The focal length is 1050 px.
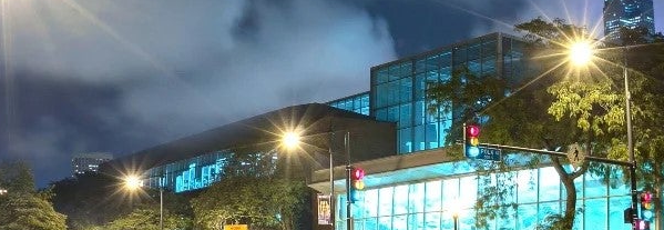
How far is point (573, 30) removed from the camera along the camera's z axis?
4462 cm

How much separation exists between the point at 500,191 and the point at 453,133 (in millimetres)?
4726

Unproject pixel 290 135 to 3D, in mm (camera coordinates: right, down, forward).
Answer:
(-2093, 1006, 52783)

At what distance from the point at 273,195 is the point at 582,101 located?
29.2 meters

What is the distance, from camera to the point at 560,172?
4674 cm

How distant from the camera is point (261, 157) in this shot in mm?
70553

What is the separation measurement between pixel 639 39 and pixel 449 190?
19722 mm

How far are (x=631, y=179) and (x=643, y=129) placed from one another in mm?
4667

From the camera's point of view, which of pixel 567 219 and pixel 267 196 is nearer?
pixel 567 219

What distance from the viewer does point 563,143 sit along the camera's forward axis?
45878 mm

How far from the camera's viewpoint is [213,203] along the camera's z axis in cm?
7096

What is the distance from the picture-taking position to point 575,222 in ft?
179

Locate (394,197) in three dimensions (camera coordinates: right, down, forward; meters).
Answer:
(3.80, 5.08, 65.39)

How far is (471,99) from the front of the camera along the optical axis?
153ft

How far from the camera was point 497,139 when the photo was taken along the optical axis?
4538cm

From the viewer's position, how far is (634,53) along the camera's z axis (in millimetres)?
47031

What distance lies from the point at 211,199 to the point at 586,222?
27.3 metres

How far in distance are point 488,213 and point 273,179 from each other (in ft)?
75.2

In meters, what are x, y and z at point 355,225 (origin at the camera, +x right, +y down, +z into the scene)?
(1.47, 7.16, 68.68)
